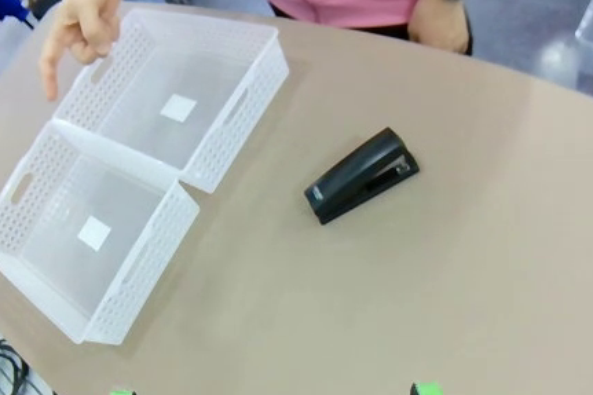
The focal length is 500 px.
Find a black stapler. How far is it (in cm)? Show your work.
Position in the image: (381, 164)
Endpoints: (310, 202), (404, 148)
Apparent span = √((404 − 310)² + (202 − 148)²) = 108 px
True span ≈ 10.8 cm
Distance from the camera = focal length × true span ÷ apparent span = 500 × 10.8 ÷ 108 = 50.0 cm
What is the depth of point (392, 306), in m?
0.469
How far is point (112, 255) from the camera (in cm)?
62.5
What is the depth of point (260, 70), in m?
0.559
